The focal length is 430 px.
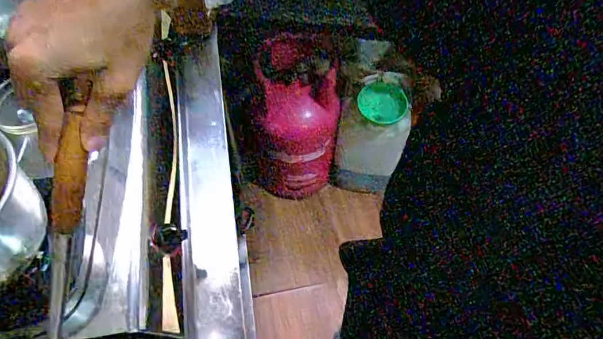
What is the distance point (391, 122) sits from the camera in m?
1.357

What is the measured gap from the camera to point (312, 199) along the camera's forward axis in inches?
58.58

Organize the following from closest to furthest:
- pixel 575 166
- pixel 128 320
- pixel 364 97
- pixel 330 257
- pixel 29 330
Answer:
pixel 575 166 < pixel 29 330 < pixel 128 320 < pixel 364 97 < pixel 330 257

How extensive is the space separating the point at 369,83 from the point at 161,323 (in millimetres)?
984

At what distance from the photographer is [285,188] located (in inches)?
56.78

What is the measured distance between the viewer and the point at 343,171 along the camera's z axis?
1500 millimetres

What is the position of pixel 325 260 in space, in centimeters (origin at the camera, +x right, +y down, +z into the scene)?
(8.2, 31.4, 146.8)

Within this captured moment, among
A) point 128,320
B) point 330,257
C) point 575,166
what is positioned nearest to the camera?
point 575,166

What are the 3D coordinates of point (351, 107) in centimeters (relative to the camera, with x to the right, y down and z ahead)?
(16.0, -19.9, 137.2)

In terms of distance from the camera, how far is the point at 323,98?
1269 mm

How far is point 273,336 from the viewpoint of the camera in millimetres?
1379

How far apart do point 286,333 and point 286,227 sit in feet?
1.126

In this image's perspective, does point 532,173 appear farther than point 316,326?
No

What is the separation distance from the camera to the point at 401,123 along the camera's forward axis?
138.1 cm

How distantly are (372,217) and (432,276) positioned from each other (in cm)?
102.3

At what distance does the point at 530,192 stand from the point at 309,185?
105.0 centimetres

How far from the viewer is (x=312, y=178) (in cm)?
146.9

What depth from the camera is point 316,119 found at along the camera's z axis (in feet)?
4.323

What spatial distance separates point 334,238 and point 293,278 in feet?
0.646

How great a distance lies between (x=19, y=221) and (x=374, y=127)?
1036 millimetres

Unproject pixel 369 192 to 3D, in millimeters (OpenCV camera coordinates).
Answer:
(242, 81, 1513)

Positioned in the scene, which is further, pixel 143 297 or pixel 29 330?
pixel 143 297

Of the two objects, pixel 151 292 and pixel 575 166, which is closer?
pixel 575 166
